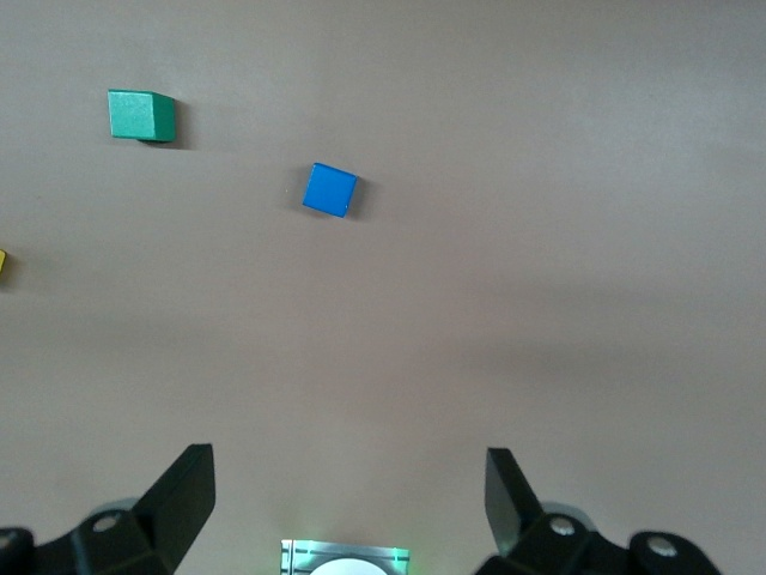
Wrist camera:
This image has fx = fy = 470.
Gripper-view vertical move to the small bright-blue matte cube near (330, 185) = up
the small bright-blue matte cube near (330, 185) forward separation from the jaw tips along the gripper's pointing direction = 37 centimetres
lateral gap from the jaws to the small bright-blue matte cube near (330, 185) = 5 centimetres left
